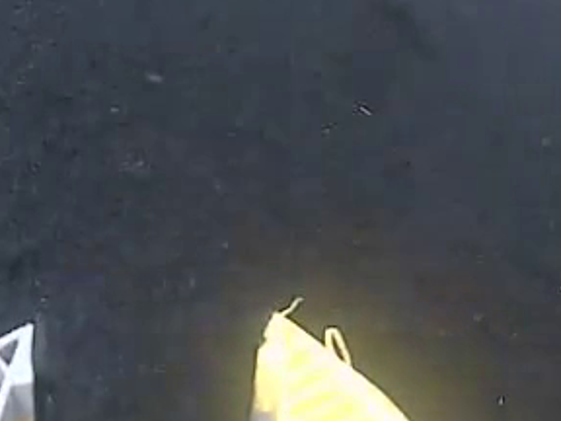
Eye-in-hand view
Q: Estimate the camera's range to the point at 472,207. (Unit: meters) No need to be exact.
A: 0.26 meters
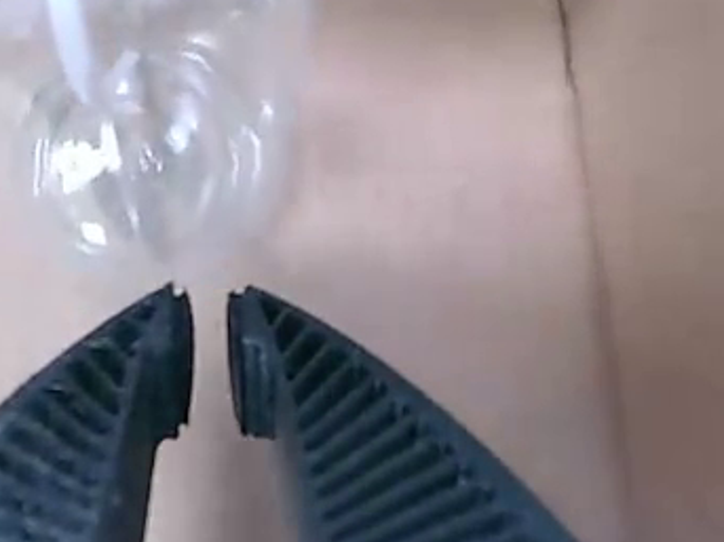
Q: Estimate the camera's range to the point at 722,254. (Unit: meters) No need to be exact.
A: 0.12 meters
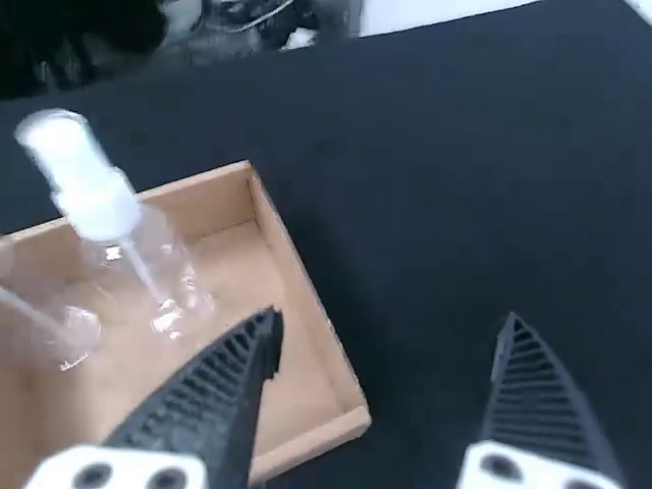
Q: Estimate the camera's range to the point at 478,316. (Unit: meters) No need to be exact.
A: 0.26 meters
